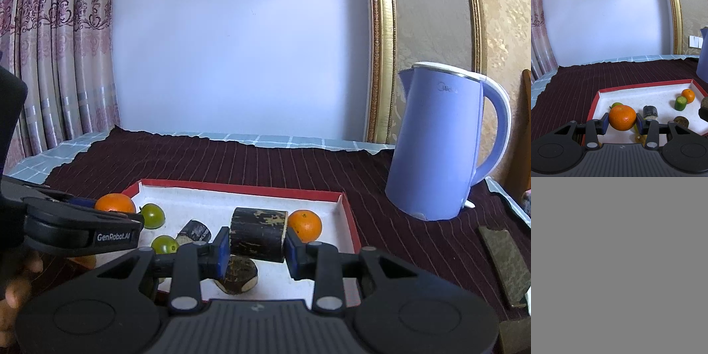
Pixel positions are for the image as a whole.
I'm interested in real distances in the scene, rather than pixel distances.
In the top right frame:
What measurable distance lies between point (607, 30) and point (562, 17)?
0.507 m

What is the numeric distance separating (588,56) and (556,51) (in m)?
0.423

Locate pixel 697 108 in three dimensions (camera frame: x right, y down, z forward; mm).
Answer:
(216, 56, 217)

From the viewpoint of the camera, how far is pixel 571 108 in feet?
0.985

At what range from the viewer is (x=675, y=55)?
58.5 centimetres

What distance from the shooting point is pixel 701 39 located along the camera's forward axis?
52.8 centimetres

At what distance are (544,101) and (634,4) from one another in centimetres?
86.5

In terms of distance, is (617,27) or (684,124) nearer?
(684,124)

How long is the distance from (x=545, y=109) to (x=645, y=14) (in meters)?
0.875

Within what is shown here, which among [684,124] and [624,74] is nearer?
[684,124]

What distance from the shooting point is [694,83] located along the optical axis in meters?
0.269

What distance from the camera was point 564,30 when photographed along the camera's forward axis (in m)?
0.785

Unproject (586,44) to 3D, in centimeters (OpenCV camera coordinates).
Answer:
(-30.5, -40.9, 85.4)

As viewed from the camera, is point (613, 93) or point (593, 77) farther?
point (593, 77)

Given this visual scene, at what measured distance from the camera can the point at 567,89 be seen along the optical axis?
40.6 centimetres

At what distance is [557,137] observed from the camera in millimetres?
61

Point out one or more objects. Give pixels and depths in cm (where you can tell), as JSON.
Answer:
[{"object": "red-rimmed tray", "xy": [596, 103], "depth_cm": 27.1}, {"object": "tabletop", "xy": [571, 84], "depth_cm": 43.4}, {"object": "green tomato", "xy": [617, 104]}]

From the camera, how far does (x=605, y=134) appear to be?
0.698ft
